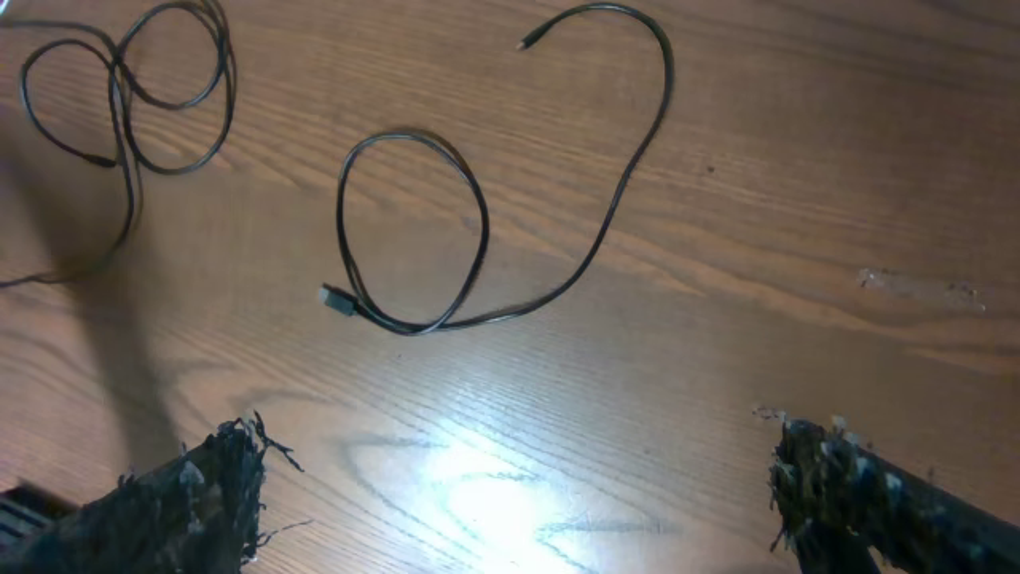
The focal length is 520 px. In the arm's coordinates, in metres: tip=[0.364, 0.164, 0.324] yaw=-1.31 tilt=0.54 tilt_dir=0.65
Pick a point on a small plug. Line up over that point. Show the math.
Small plug: at (338, 300)
Going straight down, the gripper lands at: (597, 354)
Gap right in the image ≈ -0.229 m
Gap up in the image ≈ 0.043 m
Image right, in the arm's axes = (cos(yaw), sin(yaw)) = (cos(-1.31), sin(-1.31)) = (0.258, -0.966)
Image up, in the arm's axes = (-sin(yaw), cos(yaw)) = (0.966, 0.258)
Move = gap right × image right + gap up × image up = -0.229 × (0.258, -0.966) + 0.043 × (0.966, 0.258) = (-0.018, 0.232) m
Target = tip + move = (0.364, 0.164) + (-0.018, 0.232) = (0.346, 0.396) m
Distance to move = √((-0.018)² + 0.232²) = 0.233 m
Lined up before moving (within 0.02 m)? 0.233 ≥ 0.02, so no
